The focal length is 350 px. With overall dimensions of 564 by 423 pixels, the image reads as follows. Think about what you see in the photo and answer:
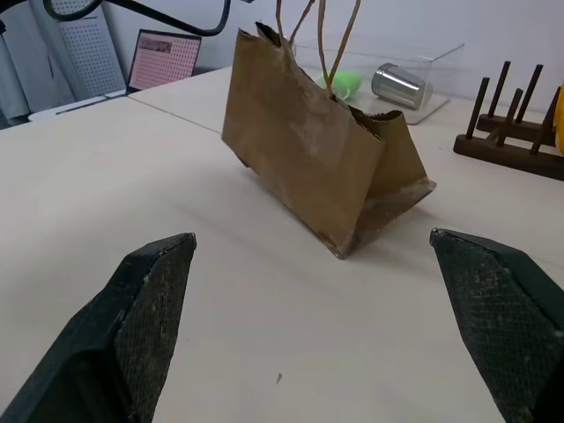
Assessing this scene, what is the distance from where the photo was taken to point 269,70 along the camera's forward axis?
284mm

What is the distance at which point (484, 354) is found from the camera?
3.01 inches

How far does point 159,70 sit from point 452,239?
1.047m

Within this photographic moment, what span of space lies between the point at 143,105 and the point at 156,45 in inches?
17.41

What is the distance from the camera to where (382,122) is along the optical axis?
23.2cm

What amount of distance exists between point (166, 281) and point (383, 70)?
0.552 metres

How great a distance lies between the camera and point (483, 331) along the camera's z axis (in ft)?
0.252

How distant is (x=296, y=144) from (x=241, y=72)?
9.1 cm

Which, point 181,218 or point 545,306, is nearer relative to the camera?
point 545,306

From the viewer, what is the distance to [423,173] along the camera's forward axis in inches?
11.16

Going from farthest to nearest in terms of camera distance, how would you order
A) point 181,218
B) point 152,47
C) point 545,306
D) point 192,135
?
point 152,47, point 192,135, point 181,218, point 545,306

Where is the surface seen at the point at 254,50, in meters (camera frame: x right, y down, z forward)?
(-0.019, -0.136, 0.290)

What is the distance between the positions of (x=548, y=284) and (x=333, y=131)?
198 millimetres

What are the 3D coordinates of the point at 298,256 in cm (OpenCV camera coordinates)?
(1.8, 3.7, 29.4)

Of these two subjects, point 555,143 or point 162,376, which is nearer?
point 162,376

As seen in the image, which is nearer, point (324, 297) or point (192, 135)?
point (324, 297)

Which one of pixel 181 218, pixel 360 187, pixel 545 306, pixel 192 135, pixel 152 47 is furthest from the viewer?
pixel 152 47

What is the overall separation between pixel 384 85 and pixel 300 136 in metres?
0.336

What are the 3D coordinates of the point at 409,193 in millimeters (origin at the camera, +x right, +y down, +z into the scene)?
(110, -15, 285)

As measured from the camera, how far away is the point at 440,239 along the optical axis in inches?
3.85

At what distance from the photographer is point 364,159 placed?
23.5 centimetres

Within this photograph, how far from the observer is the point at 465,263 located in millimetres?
84

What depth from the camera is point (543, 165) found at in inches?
15.24
